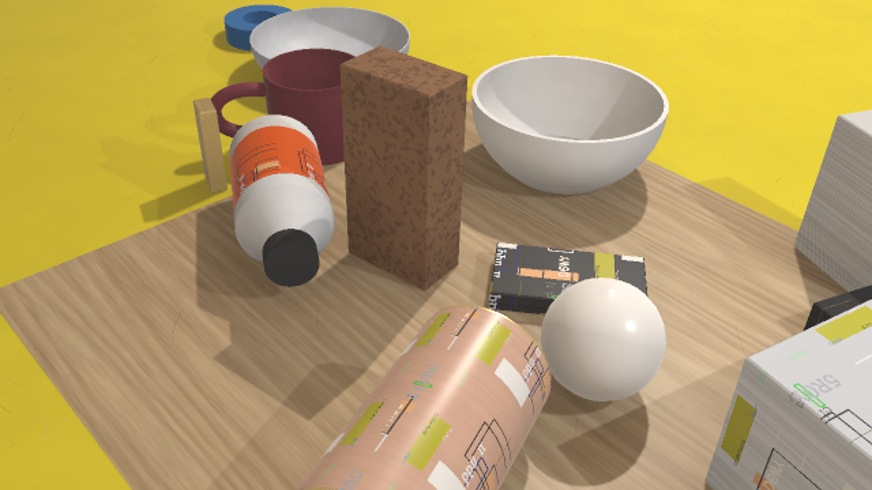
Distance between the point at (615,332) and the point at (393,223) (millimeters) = 149
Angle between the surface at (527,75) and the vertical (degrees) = 8
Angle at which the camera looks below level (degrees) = 36
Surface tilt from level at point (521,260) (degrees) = 0
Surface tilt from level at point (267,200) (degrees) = 38
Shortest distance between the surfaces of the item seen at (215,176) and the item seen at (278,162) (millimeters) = 9
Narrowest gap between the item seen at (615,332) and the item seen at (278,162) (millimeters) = 127
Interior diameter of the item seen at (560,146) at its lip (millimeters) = 126
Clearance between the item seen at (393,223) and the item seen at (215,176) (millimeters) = 111
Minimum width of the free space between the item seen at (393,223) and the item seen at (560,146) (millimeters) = 75
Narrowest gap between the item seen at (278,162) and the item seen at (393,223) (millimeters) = 8
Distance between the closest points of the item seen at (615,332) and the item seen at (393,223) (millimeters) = 82
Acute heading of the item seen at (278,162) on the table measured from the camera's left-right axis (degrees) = 77
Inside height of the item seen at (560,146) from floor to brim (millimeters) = 52
